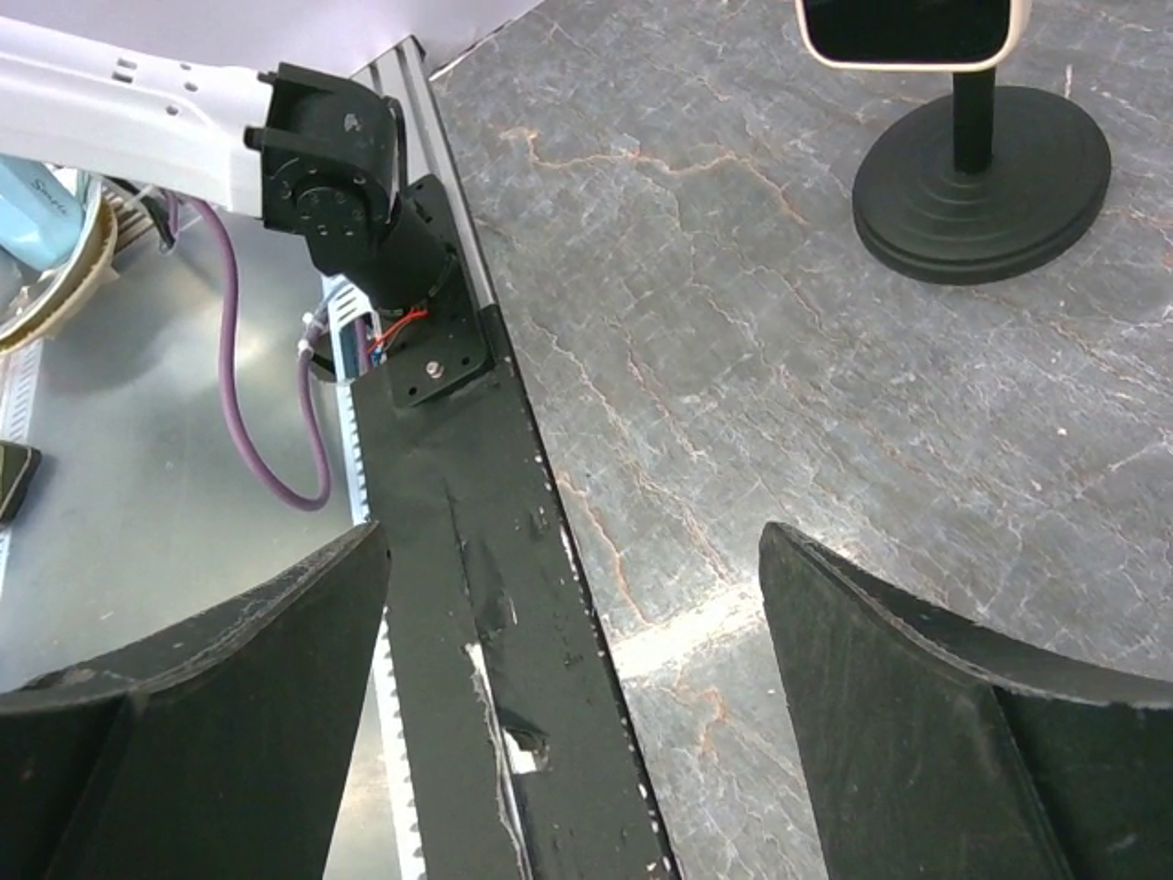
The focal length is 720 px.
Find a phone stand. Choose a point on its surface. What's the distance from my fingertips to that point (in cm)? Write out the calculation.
Where the fingertips would meet: at (574, 541), depth ≈ 14.9 cm
Phone stand: at (983, 184), depth ≈ 33.8 cm
Forward = object depth - fingertip depth = 33.8 - 14.9 = 18.9 cm
Right of the fingertips ≈ 19.2 cm
Down from the fingertips ≈ -14.3 cm
Straight-line distance = √(forward² + right² + down²) = √(18.9² + 19.2² + (-14.3)²) = 30.5 cm
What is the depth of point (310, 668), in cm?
10.6
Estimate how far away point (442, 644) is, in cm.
37.4
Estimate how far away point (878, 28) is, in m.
0.255
